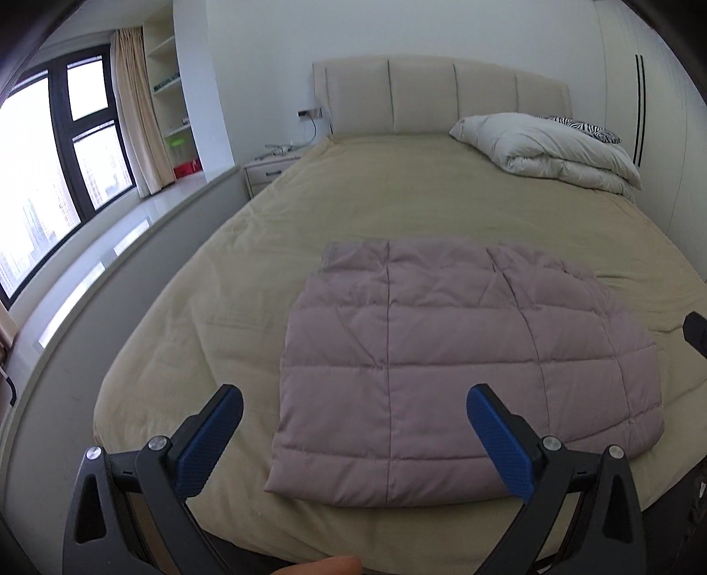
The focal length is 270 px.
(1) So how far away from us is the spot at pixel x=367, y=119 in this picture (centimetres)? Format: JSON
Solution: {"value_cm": 149.1}
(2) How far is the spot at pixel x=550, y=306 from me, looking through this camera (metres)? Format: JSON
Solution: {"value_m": 0.246}
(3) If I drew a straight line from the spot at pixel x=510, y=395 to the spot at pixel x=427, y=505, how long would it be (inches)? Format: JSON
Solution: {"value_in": 4.5}
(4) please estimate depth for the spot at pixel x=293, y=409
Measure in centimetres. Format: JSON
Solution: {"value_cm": 21.7}
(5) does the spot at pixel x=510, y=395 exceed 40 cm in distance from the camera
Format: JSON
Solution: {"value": false}
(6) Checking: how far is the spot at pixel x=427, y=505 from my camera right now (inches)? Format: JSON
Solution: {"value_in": 6.8}
